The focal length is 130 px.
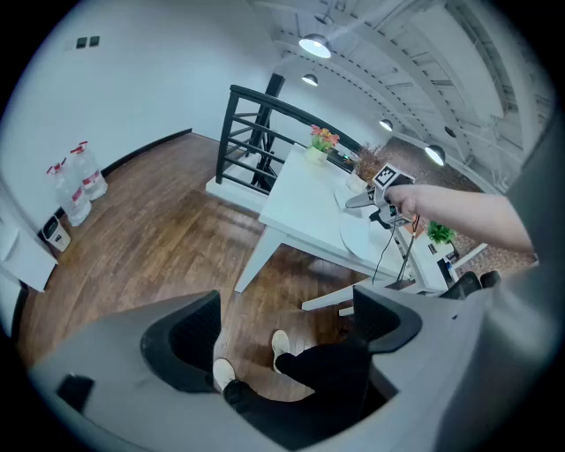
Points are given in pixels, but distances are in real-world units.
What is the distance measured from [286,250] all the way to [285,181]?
901mm

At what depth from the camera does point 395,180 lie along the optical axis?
0.278m

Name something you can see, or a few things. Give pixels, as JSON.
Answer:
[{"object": "wooden floor", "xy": [150, 237]}]

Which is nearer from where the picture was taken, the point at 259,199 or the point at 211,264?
the point at 211,264

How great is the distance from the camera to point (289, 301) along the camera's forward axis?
37.28 inches

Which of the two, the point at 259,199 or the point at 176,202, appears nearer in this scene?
the point at 176,202

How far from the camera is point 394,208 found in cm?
28.9

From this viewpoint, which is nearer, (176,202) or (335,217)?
(335,217)

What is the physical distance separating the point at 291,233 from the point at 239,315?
771mm

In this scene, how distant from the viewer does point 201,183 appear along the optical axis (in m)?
1.274

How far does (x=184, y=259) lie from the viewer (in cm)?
78.6

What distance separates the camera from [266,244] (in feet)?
1.313

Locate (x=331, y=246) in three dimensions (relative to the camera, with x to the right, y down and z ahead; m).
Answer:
(0.124, 0.056, 0.333)

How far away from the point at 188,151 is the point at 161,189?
872mm

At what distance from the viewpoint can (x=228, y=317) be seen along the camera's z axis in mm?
707

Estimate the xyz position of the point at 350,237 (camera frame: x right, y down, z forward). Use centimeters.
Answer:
(20.1, 3.5, 37.4)

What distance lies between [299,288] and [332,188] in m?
0.858

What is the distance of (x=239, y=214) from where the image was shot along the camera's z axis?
124.5cm
